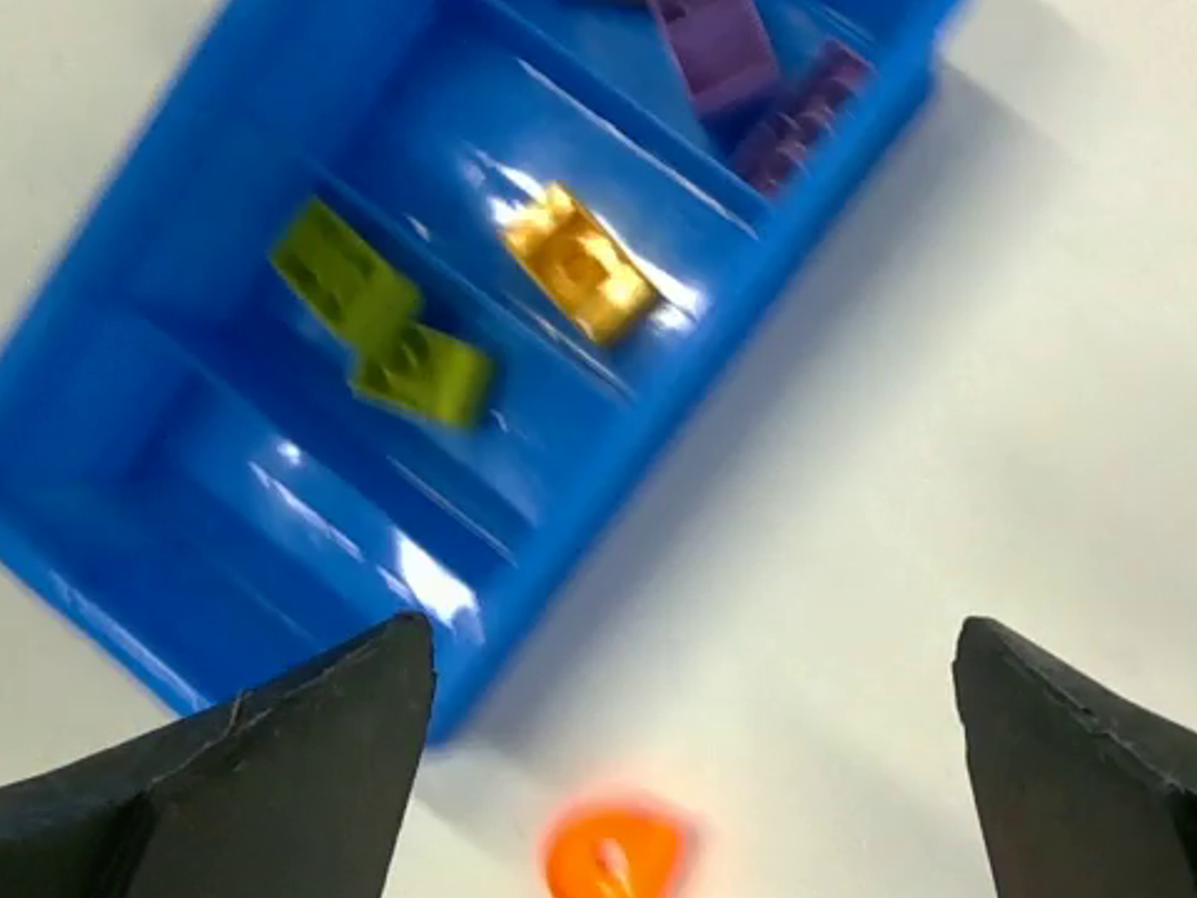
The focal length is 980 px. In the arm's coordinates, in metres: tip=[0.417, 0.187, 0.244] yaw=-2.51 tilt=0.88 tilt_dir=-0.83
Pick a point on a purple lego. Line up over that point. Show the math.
Purple lego: at (709, 18)
Going straight down, the gripper lands at: (800, 556)
Gap right in the picture ≈ -0.026 m
Gap up in the picture ≈ 0.184 m
Picture right, in the arm's axes = (cos(yaw), sin(yaw)) = (cos(-2.51), sin(-2.51)) = (-0.807, -0.590)
Picture up, in the arm's axes = (-sin(yaw), cos(yaw)) = (0.590, -0.807)
Move = gap right × picture right + gap up × picture up = -0.026 × (-0.807, -0.590) + 0.184 × (0.590, -0.807) = (0.130, -0.133) m
Target = tip + move = (0.417, 0.187) + (0.130, -0.133) = (0.547, 0.054) m
Distance to move = √(0.130² + (-0.133)²) = 0.186 m
Lined up to begin with (within 0.02 m)? 0.186 ≥ 0.02, so no
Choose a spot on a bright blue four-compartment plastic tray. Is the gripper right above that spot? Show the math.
Bright blue four-compartment plastic tray: at (165, 455)
Going straight down, the gripper lands at: (800, 556)
Gap right in the picture ≈ -0.268 m
Gap up in the picture ≈ 0.041 m
Picture right, in the arm's axes = (cos(yaw), sin(yaw)) = (cos(-2.51), sin(-2.51)) = (-0.807, -0.590)
Picture up, in the arm's axes = (-sin(yaw), cos(yaw)) = (0.590, -0.807)
Move = gap right × picture right + gap up × picture up = -0.268 × (-0.807, -0.590) + 0.041 × (0.590, -0.807) = (0.240, 0.125) m
Target = tip + move = (0.417, 0.187) + (0.240, 0.125) = (0.657, 0.312) m
Distance to move = √(0.240² + 0.125²) = 0.271 m
Lined up (within 0.02 m)? 0.271 ≥ 0.02, so no
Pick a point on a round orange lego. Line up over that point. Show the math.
Round orange lego: at (614, 856)
Going straight down, the gripper lands at: (800, 556)
Gap right in the picture ≈ -0.072 m
Gap up in the picture ≈ -0.119 m
Picture right, in the arm's axes = (cos(yaw), sin(yaw)) = (cos(-2.51), sin(-2.51)) = (-0.807, -0.590)
Picture up, in the arm's axes = (-sin(yaw), cos(yaw)) = (0.590, -0.807)
Move = gap right × picture right + gap up × picture up = -0.072 × (-0.807, -0.590) + (-0.119) × (0.590, -0.807) = (-0.012, 0.139) m
Target = tip + move = (0.417, 0.187) + (-0.012, 0.139) = (0.405, 0.326) m
Distance to move = √((-0.012)² + 0.139²) = 0.140 m
Lined up to begin with (within 0.02 m)? 0.140 ≥ 0.02, so no
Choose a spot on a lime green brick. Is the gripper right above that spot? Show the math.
Lime green brick: at (332, 268)
Going straight down, the gripper lands at: (800, 556)
Gap right in the picture ≈ -0.174 m
Gap up in the picture ≈ 0.110 m
Picture right, in the arm's axes = (cos(yaw), sin(yaw)) = (cos(-2.51), sin(-2.51)) = (-0.807, -0.590)
Picture up, in the arm's axes = (-sin(yaw), cos(yaw)) = (0.590, -0.807)
Move = gap right × picture right + gap up × picture up = -0.174 × (-0.807, -0.590) + 0.110 × (0.590, -0.807) = (0.205, 0.014) m
Target = tip + move = (0.417, 0.187) + (0.205, 0.014) = (0.622, 0.201) m
Distance to move = √(0.205² + 0.014²) = 0.205 m
Lined up (within 0.02 m)? 0.205 ≥ 0.02, so no
